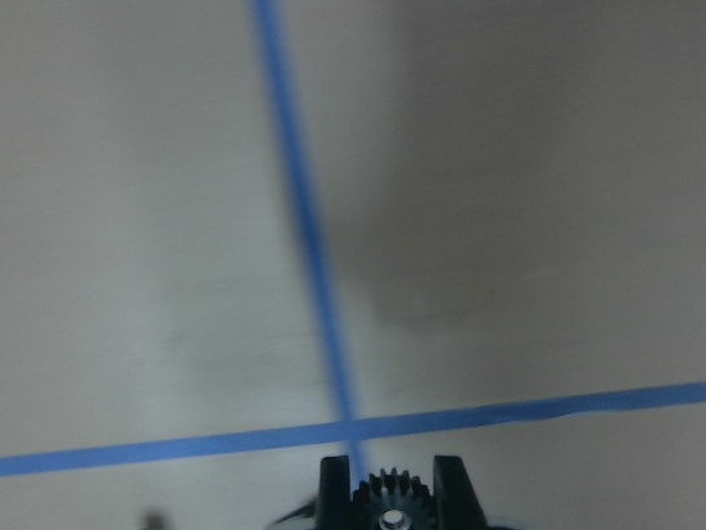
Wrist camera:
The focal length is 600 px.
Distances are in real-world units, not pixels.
Input: What is the direct line distance between the spot at (345,104) and the spot at (204,177)?
Output: 6.5 cm.
Input: What's the depth to the spot at (464,516)?
Output: 12.5 cm.
Input: Guess how far the spot at (158,58) is from the lens.
Output: 23.7 cm.
